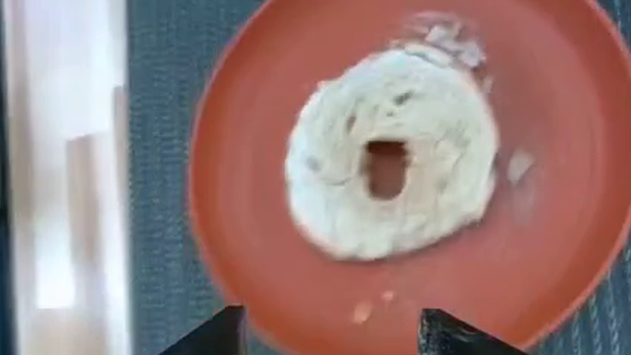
- estimated width of the bagel: 10.0 centimeters.
- the bagel depth: 22.3 centimeters.
